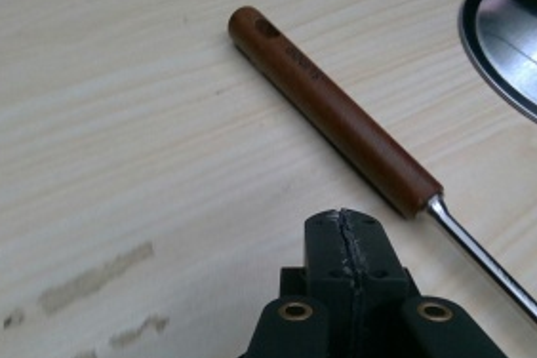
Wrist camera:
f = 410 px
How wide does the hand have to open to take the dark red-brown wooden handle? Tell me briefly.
That'd be about 1.7 centimetres.
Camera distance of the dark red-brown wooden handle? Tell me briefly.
15.5 centimetres from the camera.
